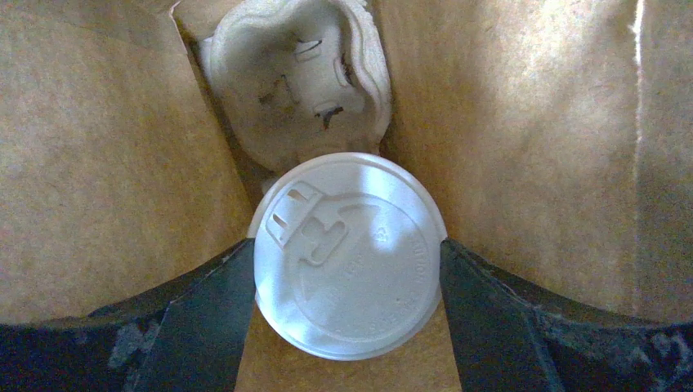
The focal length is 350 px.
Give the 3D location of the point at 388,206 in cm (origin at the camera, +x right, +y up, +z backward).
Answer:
(1.5, -0.2, -13.6)

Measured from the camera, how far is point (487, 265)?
0.112 m

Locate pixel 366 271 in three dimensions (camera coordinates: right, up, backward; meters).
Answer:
(0.006, -0.027, -0.135)

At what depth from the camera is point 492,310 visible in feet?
0.303

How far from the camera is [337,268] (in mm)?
136

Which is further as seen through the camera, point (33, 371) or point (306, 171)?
point (306, 171)

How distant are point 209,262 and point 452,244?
0.280 ft

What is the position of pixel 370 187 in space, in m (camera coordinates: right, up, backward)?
(0.008, 0.005, -0.135)

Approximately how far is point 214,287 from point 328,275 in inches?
1.77

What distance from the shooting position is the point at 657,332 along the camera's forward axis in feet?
0.104

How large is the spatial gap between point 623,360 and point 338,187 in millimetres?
110

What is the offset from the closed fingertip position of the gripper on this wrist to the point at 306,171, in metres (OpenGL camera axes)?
(-0.016, 0.029, 0.015)

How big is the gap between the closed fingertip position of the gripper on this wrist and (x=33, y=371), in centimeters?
12.2

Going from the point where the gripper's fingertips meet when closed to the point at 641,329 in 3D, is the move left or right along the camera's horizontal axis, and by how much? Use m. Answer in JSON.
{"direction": "right", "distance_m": 0.028}

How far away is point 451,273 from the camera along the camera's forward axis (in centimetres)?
12.4

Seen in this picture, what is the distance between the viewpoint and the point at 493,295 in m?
0.093

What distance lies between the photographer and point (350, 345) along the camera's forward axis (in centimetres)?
13.3

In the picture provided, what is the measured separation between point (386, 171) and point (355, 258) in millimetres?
36

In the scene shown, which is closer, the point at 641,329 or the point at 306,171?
the point at 641,329

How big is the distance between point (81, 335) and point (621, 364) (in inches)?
1.90

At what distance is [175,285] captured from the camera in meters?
0.098

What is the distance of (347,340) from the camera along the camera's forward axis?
133mm

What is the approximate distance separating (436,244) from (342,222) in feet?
0.123
